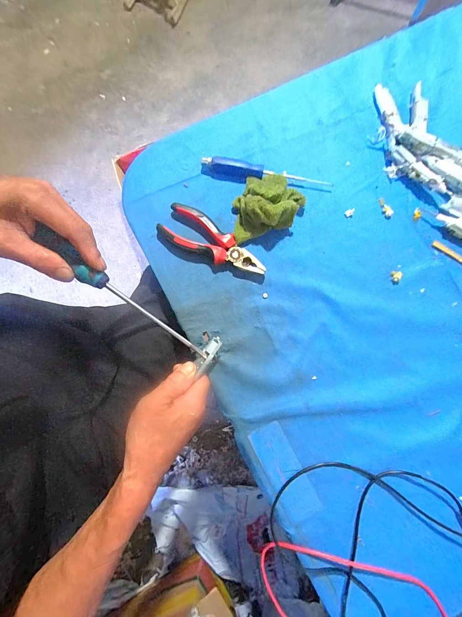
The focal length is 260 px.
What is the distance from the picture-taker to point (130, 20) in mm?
1297

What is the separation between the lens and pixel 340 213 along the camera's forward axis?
14.77 inches

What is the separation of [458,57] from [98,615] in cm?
157.3

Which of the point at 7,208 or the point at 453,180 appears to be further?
the point at 453,180

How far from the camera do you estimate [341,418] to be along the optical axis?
32.1cm

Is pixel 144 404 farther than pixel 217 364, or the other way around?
pixel 217 364

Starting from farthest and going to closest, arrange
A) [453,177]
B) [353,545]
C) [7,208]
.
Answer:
[453,177], [353,545], [7,208]

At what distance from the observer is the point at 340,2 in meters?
1.323

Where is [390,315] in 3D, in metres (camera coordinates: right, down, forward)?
(0.216, 0.009, 0.347)

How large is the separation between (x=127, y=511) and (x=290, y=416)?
197 mm

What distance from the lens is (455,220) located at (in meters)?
0.357

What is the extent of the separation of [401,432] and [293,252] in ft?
0.882

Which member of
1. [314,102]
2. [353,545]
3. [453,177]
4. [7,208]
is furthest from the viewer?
[314,102]

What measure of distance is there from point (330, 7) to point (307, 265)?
1.852 meters

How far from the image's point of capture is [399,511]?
0.993 ft

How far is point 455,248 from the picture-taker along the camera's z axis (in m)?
0.362

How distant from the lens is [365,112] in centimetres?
40.7

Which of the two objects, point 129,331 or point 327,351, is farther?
point 129,331

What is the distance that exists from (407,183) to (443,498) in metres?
0.418

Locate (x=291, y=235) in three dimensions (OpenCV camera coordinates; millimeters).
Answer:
(88, -105, 368)

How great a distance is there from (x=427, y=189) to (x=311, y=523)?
0.468 metres

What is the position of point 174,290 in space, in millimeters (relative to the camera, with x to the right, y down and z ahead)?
(-78, -25, 351)

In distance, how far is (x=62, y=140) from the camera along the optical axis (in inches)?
43.87
